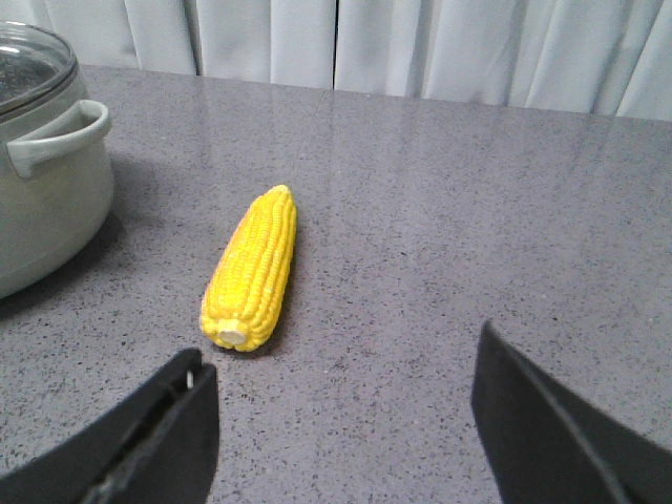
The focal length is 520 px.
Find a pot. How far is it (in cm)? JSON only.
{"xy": [57, 183], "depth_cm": 35.1}
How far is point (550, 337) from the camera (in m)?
0.373
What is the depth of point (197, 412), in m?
0.103
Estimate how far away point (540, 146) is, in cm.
62.5
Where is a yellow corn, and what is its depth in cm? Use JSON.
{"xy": [242, 305], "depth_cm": 32.2}
